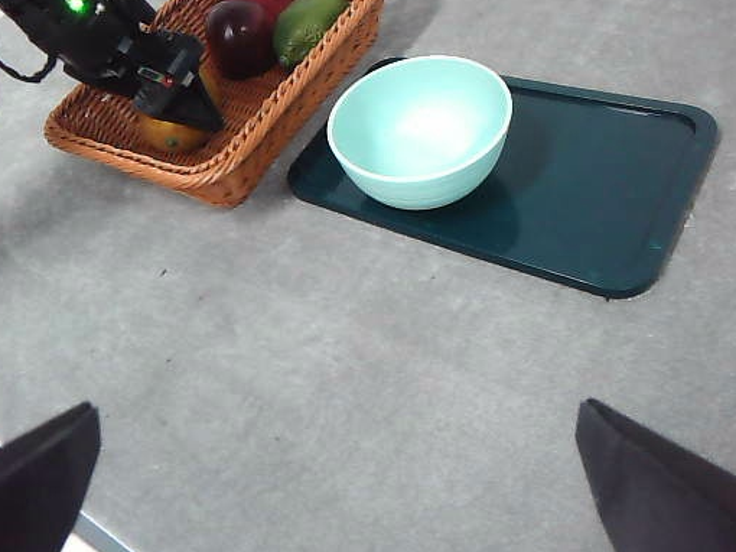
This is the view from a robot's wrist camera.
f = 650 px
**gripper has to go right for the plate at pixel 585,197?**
Yep

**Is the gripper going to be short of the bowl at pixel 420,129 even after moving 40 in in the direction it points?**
Nope

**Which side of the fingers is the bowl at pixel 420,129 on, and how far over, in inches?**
Right by 2.4 in

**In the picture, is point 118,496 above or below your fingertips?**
Below

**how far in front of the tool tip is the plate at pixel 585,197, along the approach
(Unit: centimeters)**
30.2 cm

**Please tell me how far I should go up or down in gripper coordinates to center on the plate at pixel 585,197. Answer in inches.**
Down by 1.5 in

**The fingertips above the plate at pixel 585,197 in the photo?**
Nope

